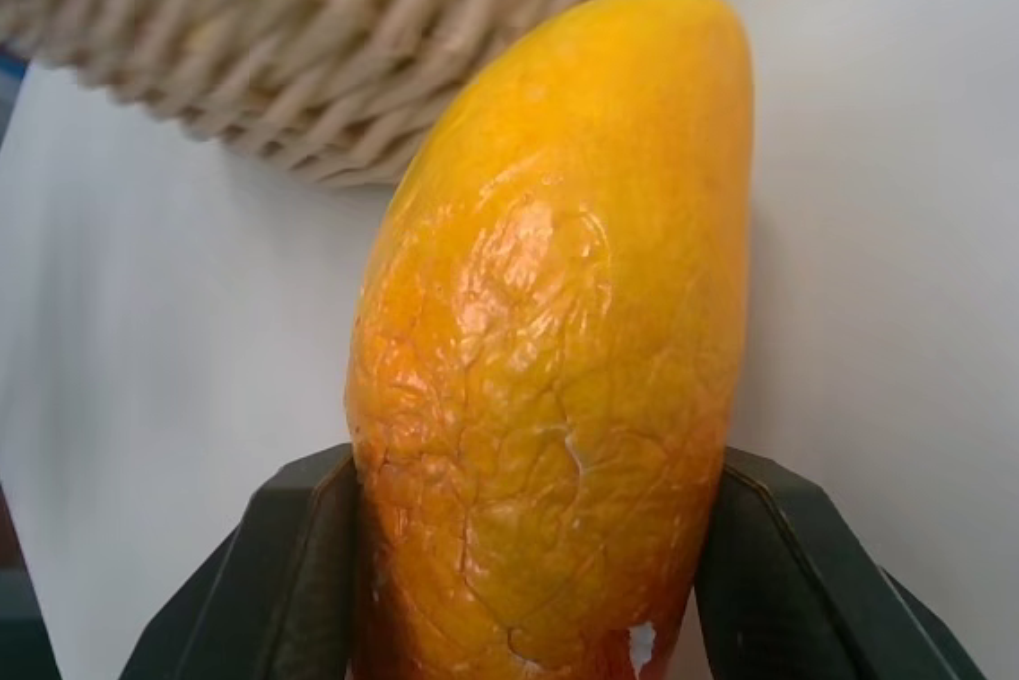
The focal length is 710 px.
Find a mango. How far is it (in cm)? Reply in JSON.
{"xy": [569, 239], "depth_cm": 6.8}
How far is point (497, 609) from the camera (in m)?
0.071
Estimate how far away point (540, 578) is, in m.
0.070
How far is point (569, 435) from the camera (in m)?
0.068
